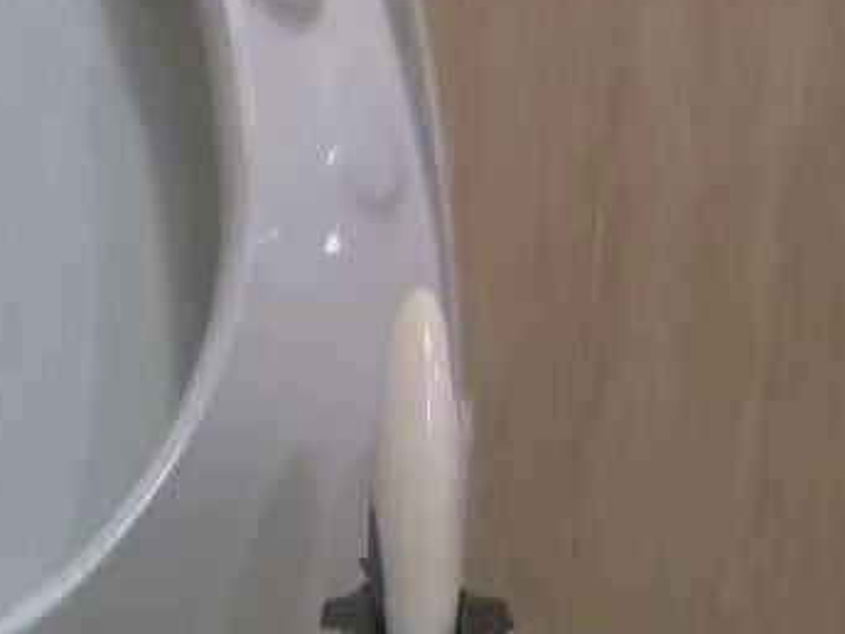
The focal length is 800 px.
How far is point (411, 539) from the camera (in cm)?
17.1
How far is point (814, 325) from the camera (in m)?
0.427
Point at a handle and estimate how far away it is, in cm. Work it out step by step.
Location: (418, 485)
Opposite edges: (374, 501), (465, 501)
Size in pixels = 465 - 374 = 91 px
True size ≈ 2.0 cm
Depth = focal length · true size / size in pixels = 800 · 2.0 / 91 = 17.6 cm
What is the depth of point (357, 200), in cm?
27.0
